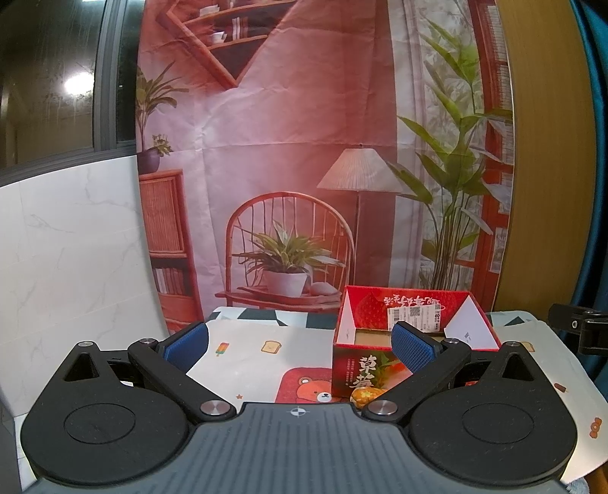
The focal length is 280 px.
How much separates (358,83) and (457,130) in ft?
1.017

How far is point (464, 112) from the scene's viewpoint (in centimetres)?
63.1

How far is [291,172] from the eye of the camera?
78.7 centimetres

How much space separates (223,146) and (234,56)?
0.291 metres

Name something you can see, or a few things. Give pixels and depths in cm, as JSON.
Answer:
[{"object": "open red strawberry-print cardboard box", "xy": [359, 371], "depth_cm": 44.7}, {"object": "white marble wall", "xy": [68, 266], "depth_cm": 85.1}, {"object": "printed room backdrop", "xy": [304, 152], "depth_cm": 76.1}, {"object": "cartoon-print tablecloth", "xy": [247, 350], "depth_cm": 62.7}]

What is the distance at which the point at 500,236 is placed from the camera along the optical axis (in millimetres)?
724

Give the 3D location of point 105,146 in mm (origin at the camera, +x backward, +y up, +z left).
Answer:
(-988, 495, 866)

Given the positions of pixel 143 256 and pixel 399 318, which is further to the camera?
pixel 143 256

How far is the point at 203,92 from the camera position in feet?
2.417

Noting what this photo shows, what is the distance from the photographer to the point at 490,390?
0.057 meters

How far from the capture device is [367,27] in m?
0.594

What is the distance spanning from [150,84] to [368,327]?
3.355 ft

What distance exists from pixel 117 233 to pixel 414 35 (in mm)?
1274

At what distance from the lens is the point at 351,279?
0.874 metres

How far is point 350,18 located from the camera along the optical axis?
1.932 ft

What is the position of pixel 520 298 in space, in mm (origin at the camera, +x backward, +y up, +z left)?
(-723, -140, -732)

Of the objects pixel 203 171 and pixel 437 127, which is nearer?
pixel 437 127

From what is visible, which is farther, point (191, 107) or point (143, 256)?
point (143, 256)
